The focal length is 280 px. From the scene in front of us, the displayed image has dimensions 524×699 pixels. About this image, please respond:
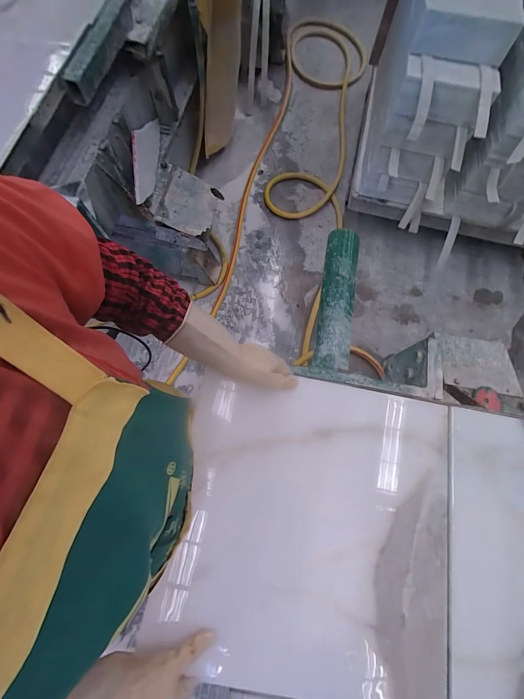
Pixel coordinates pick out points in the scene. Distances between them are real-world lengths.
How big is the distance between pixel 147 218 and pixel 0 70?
453 mm

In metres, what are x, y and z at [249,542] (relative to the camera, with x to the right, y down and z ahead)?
(-0.020, 0.313, 0.458)

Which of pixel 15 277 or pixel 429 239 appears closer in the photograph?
pixel 15 277

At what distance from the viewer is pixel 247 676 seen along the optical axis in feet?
1.304

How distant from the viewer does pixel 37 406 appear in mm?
184

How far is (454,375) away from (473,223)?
80.3 centimetres

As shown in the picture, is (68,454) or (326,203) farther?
(326,203)

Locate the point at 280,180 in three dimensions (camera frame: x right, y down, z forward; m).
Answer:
(0.101, -0.925, 1.548)

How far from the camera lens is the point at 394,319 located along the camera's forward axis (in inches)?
54.71

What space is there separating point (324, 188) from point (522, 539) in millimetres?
1597

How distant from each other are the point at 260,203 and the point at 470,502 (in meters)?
1.533

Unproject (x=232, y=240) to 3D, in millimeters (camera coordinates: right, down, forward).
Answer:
(-155, -579, 1503)

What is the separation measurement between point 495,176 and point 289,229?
2.812ft

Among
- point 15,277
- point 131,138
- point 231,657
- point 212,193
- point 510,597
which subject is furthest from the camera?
point 212,193

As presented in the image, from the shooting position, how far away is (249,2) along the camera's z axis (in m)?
1.411

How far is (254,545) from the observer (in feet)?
1.494

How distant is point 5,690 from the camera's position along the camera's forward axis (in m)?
0.159

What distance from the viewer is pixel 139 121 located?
39.02 inches

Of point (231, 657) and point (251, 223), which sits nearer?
point (231, 657)

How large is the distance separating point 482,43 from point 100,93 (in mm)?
1226

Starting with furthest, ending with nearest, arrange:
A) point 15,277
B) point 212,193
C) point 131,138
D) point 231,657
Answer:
point 212,193, point 131,138, point 231,657, point 15,277

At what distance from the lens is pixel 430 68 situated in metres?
0.899

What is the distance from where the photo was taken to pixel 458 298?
141.3 cm
